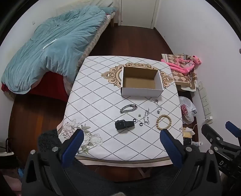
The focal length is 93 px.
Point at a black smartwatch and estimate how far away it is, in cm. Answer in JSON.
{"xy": [123, 124], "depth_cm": 32.4}
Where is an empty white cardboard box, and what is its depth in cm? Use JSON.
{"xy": [141, 82], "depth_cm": 45.8}
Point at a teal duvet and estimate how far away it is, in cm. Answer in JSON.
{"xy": [49, 49], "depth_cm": 33.9}
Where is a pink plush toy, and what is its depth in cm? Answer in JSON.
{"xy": [186, 70], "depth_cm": 70.4}
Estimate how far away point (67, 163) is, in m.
0.06
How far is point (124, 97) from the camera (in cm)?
42.1
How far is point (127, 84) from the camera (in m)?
0.45
